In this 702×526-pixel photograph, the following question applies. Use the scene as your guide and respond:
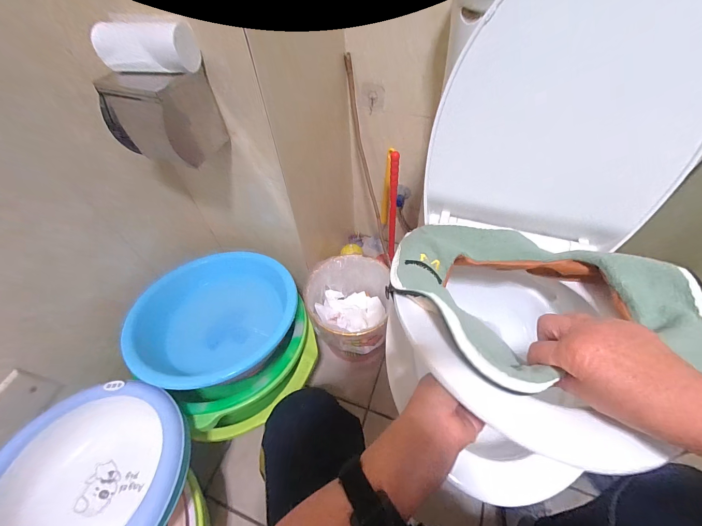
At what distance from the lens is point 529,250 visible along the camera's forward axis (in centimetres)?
49.4

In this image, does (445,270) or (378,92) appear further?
(378,92)

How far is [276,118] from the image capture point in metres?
0.539

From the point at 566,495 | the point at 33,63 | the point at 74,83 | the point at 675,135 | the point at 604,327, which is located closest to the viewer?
the point at 604,327

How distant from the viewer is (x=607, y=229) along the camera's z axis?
52.7 centimetres

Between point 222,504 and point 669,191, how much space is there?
103.8cm

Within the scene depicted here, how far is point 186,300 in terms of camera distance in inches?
27.06

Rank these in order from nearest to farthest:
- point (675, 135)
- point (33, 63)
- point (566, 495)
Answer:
point (675, 135) < point (33, 63) < point (566, 495)

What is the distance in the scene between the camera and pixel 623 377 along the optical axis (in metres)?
0.231

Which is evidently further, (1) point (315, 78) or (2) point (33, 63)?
(1) point (315, 78)

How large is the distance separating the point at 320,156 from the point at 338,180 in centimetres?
16.9

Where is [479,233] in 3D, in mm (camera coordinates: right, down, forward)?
(221, -51, 537)

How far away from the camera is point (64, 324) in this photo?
2.066ft

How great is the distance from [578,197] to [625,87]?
16.6 centimetres

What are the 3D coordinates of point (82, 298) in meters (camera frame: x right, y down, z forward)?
(-0.567, 0.075, 0.658)

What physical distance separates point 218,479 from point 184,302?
0.424 m

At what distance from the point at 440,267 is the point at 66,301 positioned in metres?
0.731

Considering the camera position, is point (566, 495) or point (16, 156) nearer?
point (16, 156)

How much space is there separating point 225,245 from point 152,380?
0.449 meters

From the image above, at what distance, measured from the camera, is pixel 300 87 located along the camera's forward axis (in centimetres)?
59.3

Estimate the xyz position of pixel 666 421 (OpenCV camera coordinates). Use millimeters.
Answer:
(212, 106, 209)

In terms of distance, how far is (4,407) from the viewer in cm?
51.4

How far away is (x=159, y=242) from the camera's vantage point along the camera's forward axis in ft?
2.550
